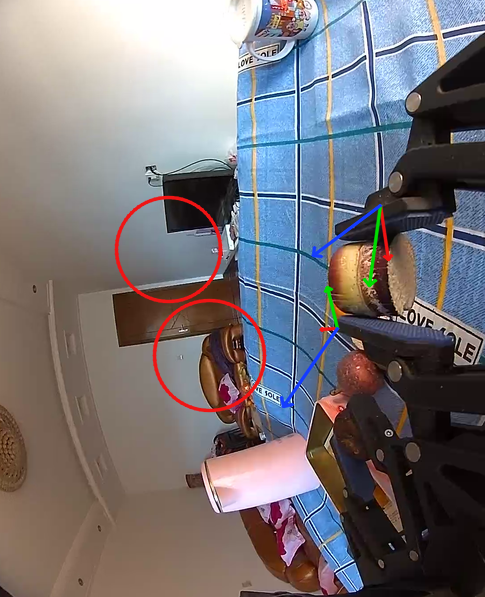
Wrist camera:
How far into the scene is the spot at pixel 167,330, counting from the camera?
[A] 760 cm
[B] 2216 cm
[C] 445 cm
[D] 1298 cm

C

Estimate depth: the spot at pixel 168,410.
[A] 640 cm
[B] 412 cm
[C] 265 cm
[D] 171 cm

B

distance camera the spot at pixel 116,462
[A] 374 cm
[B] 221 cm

A

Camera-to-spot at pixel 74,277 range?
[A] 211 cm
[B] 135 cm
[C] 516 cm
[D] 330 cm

D

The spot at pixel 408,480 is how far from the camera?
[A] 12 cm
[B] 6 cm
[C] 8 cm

C

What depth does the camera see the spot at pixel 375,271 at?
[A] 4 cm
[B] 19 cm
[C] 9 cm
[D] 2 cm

C

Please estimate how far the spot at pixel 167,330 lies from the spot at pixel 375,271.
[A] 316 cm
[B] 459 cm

B

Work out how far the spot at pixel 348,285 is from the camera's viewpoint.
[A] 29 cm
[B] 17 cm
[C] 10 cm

C

